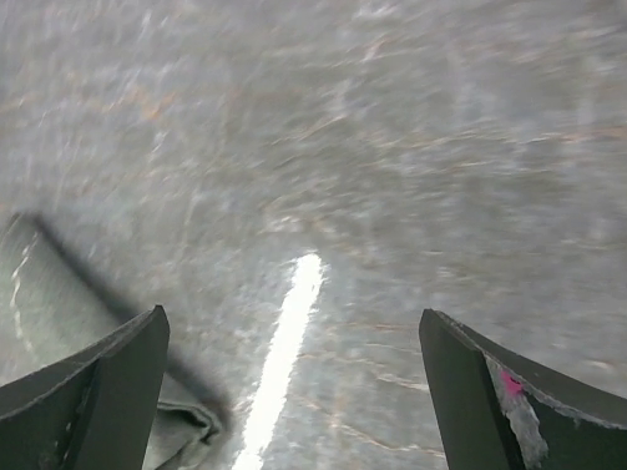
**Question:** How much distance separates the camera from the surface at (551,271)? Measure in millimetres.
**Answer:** About 276 mm.

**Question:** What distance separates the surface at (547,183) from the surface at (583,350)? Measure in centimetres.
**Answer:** I get 9.5 cm.

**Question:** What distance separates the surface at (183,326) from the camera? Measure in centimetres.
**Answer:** Around 34.7 cm.

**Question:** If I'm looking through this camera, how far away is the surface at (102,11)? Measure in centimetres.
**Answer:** Looks like 41.4 cm.

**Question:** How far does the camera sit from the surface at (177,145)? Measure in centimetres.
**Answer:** I'd estimate 37.0 cm.

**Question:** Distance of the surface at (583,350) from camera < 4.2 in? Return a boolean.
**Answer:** false

